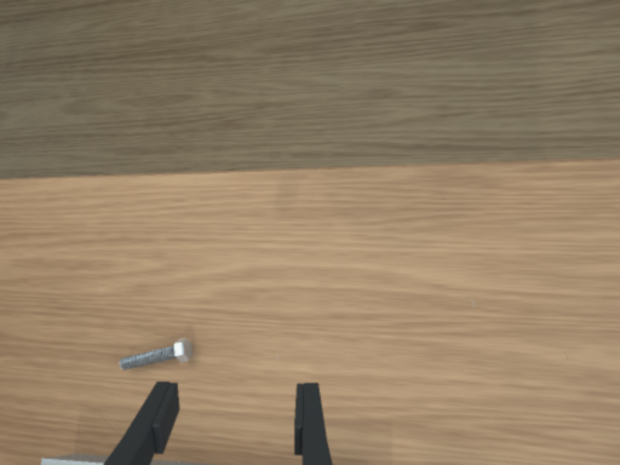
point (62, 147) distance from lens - 1167 millimeters
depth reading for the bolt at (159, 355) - 253 millimeters
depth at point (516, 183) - 235 millimeters
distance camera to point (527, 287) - 223 millimeters
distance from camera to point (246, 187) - 272 millimeters
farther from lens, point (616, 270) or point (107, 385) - point (107, 385)
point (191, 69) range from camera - 1125 millimeters
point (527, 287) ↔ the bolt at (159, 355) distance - 161 millimeters
